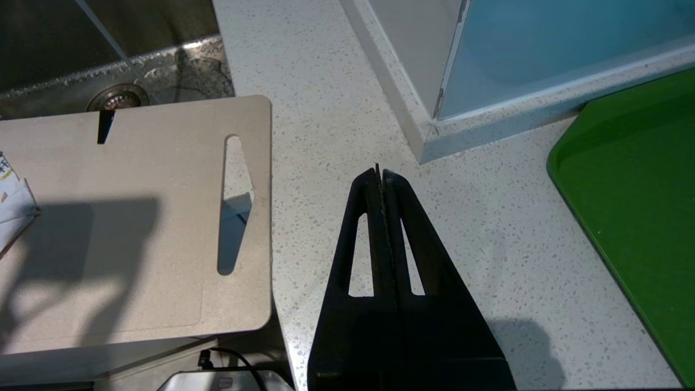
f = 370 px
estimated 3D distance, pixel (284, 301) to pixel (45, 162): 287 mm
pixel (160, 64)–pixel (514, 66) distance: 677 mm
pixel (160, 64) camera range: 738 mm
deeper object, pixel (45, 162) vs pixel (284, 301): pixel (45, 162)
